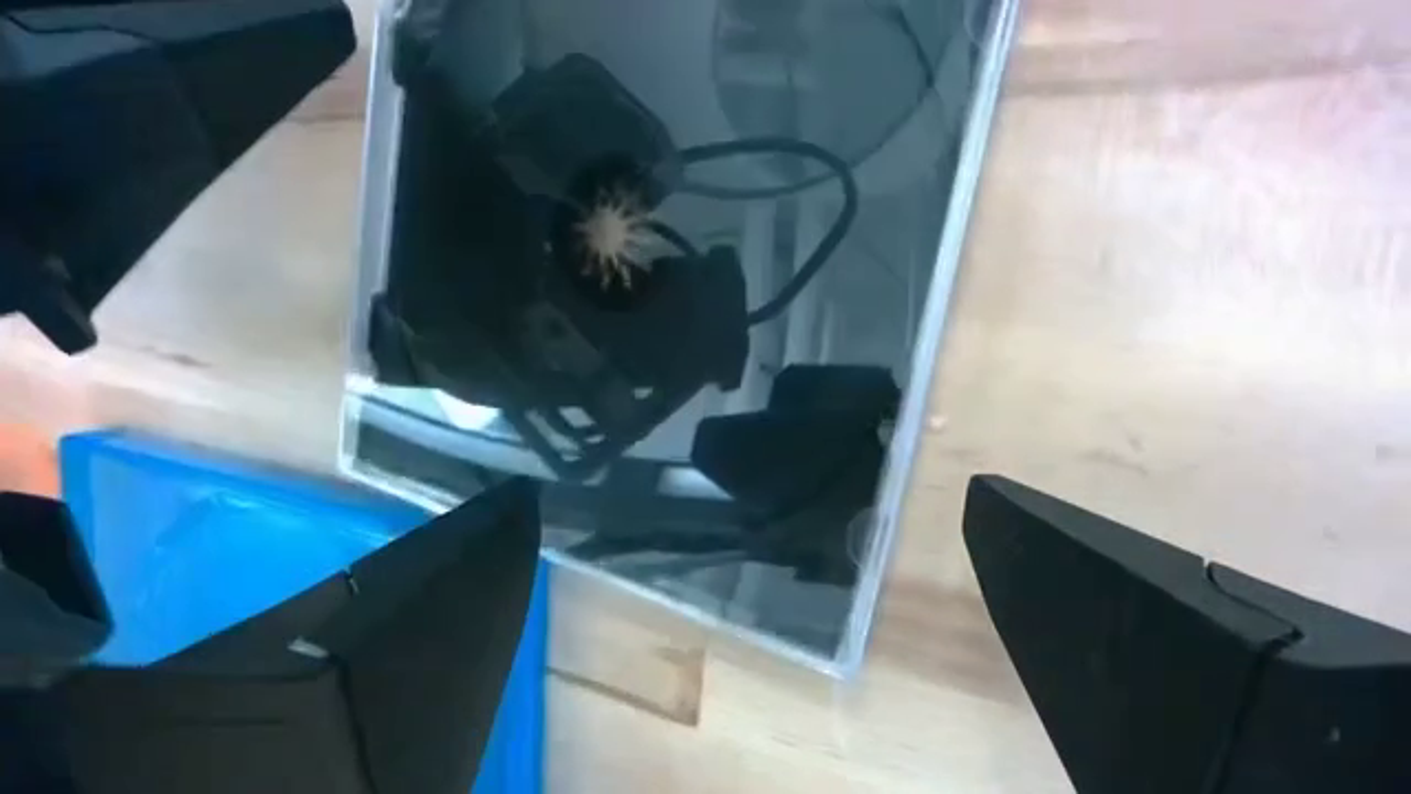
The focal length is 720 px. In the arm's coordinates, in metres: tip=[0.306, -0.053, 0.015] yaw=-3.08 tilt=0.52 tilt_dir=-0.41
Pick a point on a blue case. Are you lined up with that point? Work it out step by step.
Blue case: pixel (212, 530)
Where the gripper would land: (819, 481)
Offset right in the image ≈ -0.172 m
Offset up in the image ≈ -0.032 m
Image right, in the arm's axes = (cos(yaw), sin(yaw)) = (cos(-3.08), sin(-3.08)) = (-0.998, -0.062)
Image up, in the arm's axes = (-sin(yaw), cos(yaw)) = (0.062, -0.998)
Move = offset right × image right + offset up × image up = -0.172 × (-0.998, -0.062) + (-0.032) × (0.062, -0.998) = (0.170, 0.043) m
Goal = tip + move = (0.306, -0.053) + (0.170, 0.043) = (0.476, -0.010) m
Length of the move = √(0.170² + 0.043²) = 0.175 m
Lined up (within 0.02 m)? 0.175 ≥ 0.02, so no
